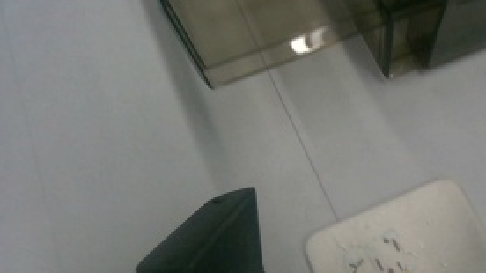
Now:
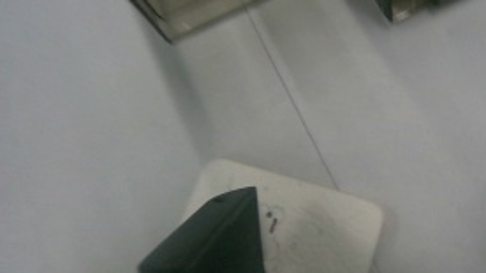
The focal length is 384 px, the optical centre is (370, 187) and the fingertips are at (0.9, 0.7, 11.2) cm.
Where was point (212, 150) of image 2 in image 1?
[224, 176]
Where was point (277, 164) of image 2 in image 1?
[282, 190]
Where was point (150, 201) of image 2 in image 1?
[163, 217]
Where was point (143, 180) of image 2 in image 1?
[158, 198]
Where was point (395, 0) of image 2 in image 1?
[392, 61]
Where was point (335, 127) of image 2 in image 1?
[335, 161]
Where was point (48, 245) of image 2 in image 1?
[56, 252]
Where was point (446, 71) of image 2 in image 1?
[431, 122]
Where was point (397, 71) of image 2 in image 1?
[390, 119]
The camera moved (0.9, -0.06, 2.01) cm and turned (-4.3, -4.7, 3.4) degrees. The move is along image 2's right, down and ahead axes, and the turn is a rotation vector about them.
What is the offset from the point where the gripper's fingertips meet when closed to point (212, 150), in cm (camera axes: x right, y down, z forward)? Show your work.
Match in image 1: (224, 176)
Lens distortion: small
With the camera's turn undone = (224, 176) rotated by (4.3, 4.7, -3.4) degrees = (257, 155)
Parallax in x = 257 − 212 = 45 px
Pixels from centre = 257 − 370 = -113 px
Depth = (focal length × move right − pixels from centre × move ahead) ÷ parallax = (384 × 0.9 − (-113) × 2.01) ÷ 45 = (345.6 − (-227.13)) ÷ 45 = 572.73 ÷ 45 = 12.7 cm
Right of the camera = (x − centre x) × depth ÷ focal length = (212 − 370) × 12.7 ÷ 384 = -5.2 cm
Down from the camera = (y − centre y) × depth ÷ focal length = (150 − 187) × 12.7 ÷ 384 = -1.2 cm
From the fingertips = (right, down, depth) − fingertips = (-5.2, -1.2, 12.7) − (0.9, 0.7, 11.2) = (-6.1, -1.9, 1.5) cm
Would the fingertips close on that exact spot? no
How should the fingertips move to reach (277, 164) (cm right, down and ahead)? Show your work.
Match in image 1: (282, 190)
Lens distortion: small
With the camera's turn undone = (282, 190) rotated by (4.3, 4.7, -3.4) degrees = (314, 166)
Parallax in x = 314 − 277 = 37 px
Pixels from centre = 314 − 370 = -56 px
Depth = (focal length × move right − pixels from centre × move ahead) ÷ parallax = (384 × 0.9 − (-56) × 2.01) ÷ 37 = (345.6 − (-112.56)) ÷ 37 = 458.16 ÷ 37 = 12.4 cm
Right of the camera = (x − centre x) × depth ÷ focal length = (277 − 370) × 12.4 ÷ 384 = -3.0 cm
Down from the camera = (y − centre y) × depth ÷ focal length = (164 − 187) × 12.4 ÷ 384 = -0.7 cm
From the fingertips = (right, down, depth) − fingertips = (-3.0, -0.7, 12.4) − (0.9, 0.7, 11.2) = (-3.9, -1.4, 1.2) cm
Would the fingertips close on that exact spot? no
